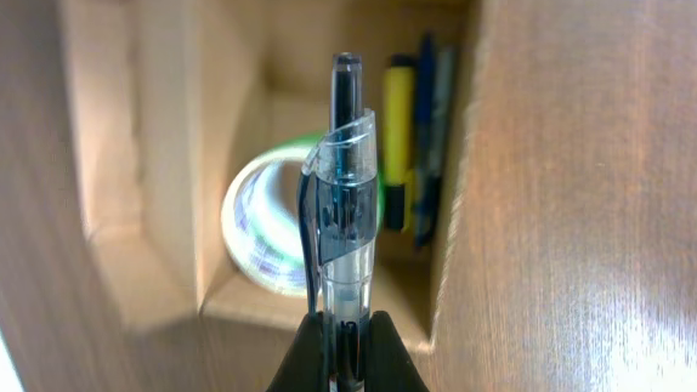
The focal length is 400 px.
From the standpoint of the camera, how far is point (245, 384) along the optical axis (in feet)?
1.207

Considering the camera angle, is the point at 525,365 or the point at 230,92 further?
the point at 525,365

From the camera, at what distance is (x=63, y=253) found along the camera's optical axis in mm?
366

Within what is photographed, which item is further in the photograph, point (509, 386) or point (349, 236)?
point (509, 386)

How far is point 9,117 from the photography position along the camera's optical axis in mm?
337

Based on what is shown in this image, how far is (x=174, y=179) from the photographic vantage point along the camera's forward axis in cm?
32.2

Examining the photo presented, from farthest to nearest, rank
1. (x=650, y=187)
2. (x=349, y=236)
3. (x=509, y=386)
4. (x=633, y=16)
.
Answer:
(x=509, y=386) > (x=650, y=187) > (x=633, y=16) > (x=349, y=236)

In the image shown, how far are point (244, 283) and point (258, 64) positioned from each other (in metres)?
0.154

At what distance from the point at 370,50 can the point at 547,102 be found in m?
0.122

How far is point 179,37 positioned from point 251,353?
0.889 ft

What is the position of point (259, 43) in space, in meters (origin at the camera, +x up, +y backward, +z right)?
(0.109, -0.281, -0.064)

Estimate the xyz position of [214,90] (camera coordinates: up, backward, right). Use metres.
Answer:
(0.077, -0.286, -0.097)

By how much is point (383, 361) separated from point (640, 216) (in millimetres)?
276

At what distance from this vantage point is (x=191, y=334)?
1.194 ft

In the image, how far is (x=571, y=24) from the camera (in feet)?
0.794

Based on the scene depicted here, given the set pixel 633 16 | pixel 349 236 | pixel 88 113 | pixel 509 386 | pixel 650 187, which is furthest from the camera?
pixel 509 386

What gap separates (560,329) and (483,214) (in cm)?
11.0

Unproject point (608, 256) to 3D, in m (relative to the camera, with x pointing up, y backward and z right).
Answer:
(-0.043, -0.275, 0.185)

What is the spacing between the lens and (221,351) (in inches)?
14.27

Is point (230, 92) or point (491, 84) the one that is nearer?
point (491, 84)

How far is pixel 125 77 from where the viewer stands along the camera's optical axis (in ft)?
1.008

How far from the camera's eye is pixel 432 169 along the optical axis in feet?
0.889

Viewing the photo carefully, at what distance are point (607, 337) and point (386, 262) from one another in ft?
0.577
